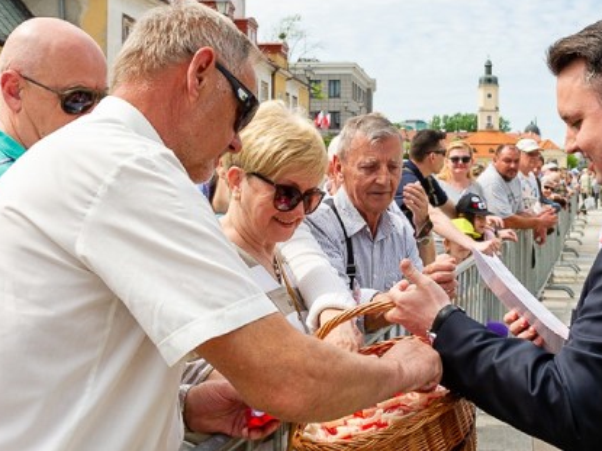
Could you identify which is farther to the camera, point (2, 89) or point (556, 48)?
point (2, 89)

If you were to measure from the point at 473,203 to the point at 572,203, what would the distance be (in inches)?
687

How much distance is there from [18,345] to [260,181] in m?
1.41

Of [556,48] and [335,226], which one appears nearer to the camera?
[556,48]

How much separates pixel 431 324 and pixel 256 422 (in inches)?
18.3

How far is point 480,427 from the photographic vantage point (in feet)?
19.1

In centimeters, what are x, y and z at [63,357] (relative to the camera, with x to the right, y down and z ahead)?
(-38, 21, 141)

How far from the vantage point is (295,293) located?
300 cm

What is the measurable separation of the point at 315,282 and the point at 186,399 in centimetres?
104

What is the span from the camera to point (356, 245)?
4.02 metres

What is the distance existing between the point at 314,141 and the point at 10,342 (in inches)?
60.7

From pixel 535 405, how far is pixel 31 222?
1083mm

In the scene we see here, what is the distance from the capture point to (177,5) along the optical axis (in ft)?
6.15

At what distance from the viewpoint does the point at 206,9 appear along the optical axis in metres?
1.79

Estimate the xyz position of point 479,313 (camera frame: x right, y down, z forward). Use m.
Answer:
(1.19, 0.59, 5.55)

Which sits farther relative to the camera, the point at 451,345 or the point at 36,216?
the point at 451,345

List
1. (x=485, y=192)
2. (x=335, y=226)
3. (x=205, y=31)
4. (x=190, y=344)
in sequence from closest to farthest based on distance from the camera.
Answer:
(x=190, y=344)
(x=205, y=31)
(x=335, y=226)
(x=485, y=192)

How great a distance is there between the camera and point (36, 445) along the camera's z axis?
1.43 metres

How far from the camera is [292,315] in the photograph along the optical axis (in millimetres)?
2681

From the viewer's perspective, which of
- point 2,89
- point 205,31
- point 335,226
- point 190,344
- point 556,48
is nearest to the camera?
point 190,344

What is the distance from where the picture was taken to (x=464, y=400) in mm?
2085

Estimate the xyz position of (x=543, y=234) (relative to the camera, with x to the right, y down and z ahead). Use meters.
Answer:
(2.63, 0.10, 8.92)

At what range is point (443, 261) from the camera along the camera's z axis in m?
3.06
